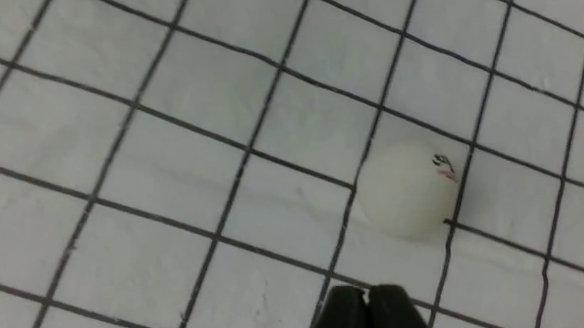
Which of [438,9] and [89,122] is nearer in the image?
[89,122]

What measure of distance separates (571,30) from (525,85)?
4.4 centimetres

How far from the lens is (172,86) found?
0.270m

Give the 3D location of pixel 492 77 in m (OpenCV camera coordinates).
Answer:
(0.097, -0.042, 0.305)

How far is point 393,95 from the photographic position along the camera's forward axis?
0.955 ft

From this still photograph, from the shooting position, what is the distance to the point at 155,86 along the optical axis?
0.269m

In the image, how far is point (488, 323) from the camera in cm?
27.4

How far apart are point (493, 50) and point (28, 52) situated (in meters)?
0.206

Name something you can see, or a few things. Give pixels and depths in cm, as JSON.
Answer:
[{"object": "ball", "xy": [404, 191], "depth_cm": 25.0}]

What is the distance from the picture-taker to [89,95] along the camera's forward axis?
0.860ft

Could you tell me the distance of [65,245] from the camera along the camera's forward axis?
0.247m

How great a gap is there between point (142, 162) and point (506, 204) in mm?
161

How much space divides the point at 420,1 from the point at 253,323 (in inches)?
6.65

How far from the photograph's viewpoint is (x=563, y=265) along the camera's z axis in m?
0.288

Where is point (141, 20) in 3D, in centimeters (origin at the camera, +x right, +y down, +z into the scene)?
(-6.2, -5.9, 27.5)

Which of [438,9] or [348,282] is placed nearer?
[348,282]

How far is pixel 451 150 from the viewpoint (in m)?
0.291

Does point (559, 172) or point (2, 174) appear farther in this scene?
point (559, 172)
